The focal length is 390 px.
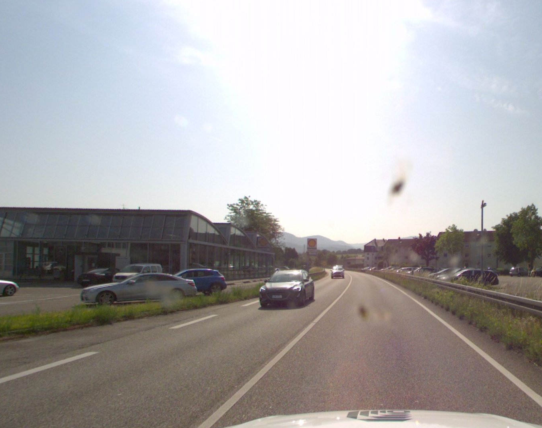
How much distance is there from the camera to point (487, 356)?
218 inches

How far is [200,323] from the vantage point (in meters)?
12.3

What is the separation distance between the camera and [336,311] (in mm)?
13441

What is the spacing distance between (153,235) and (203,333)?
1205 inches

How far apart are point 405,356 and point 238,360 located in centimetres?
285

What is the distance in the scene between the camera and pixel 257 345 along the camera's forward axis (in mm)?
8137

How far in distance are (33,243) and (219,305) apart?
98.4ft

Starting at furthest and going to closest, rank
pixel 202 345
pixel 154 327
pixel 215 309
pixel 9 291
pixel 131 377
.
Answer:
pixel 9 291 > pixel 215 309 > pixel 154 327 > pixel 202 345 > pixel 131 377

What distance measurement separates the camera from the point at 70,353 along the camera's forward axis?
8829 millimetres

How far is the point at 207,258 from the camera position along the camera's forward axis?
42.2 m

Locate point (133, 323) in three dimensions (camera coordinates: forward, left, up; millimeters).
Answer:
(13214, 4056, -3429)

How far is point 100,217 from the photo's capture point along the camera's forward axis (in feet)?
137

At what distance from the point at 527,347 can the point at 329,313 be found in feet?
26.0

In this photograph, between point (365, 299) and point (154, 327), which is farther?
point (365, 299)

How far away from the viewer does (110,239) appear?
133ft

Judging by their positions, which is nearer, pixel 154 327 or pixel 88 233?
pixel 154 327

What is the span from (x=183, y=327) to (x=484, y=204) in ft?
63.3

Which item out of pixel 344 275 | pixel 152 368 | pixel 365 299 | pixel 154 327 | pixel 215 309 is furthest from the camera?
pixel 344 275

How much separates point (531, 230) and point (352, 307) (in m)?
56.5

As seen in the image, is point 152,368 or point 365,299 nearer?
point 152,368

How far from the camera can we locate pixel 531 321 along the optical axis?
6083 mm

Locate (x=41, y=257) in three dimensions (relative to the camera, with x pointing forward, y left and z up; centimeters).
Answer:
(4195, 1998, -432)

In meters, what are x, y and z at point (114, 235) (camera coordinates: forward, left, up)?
(40.54, 13.59, -2.25)
